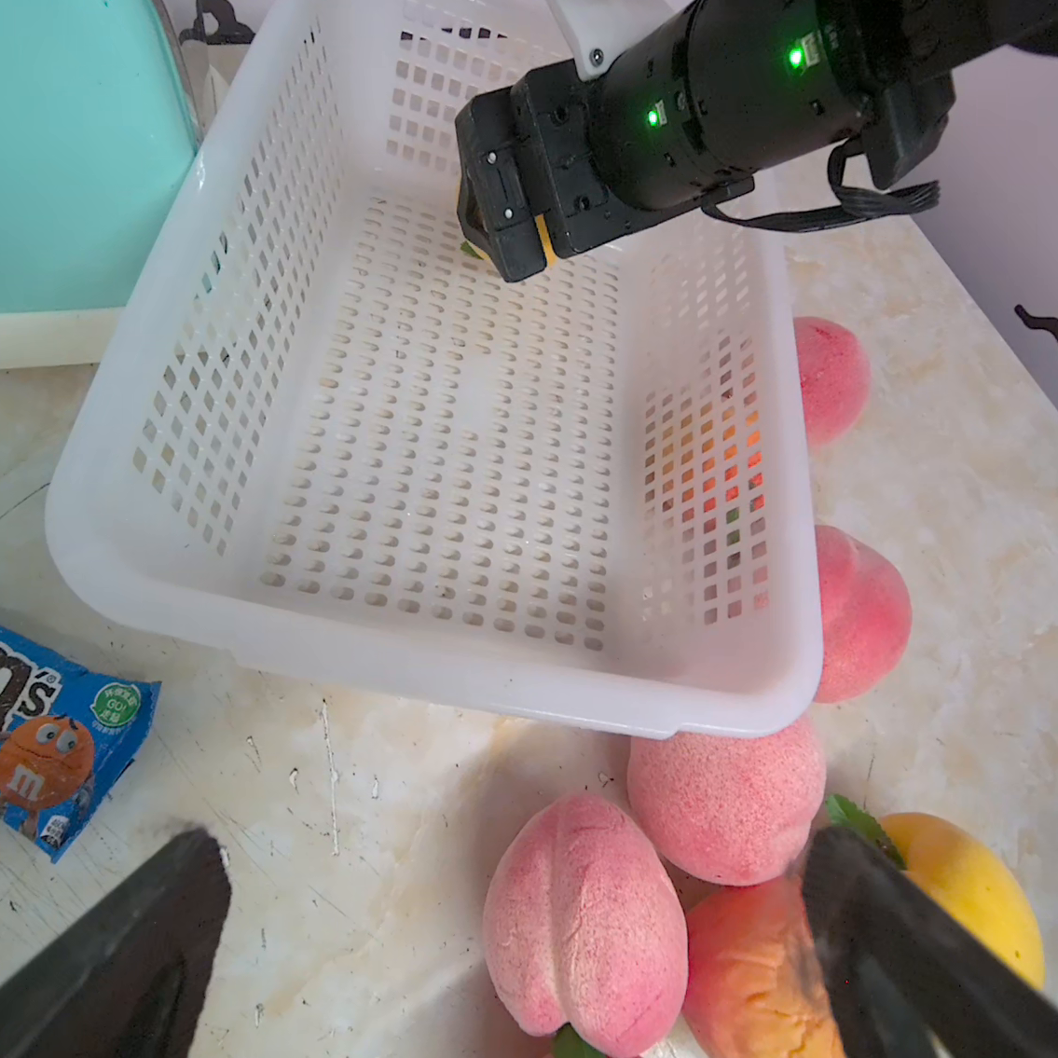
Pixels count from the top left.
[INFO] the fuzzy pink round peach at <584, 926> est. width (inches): 3
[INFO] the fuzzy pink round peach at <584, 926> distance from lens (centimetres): 21
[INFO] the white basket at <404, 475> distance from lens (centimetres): 32
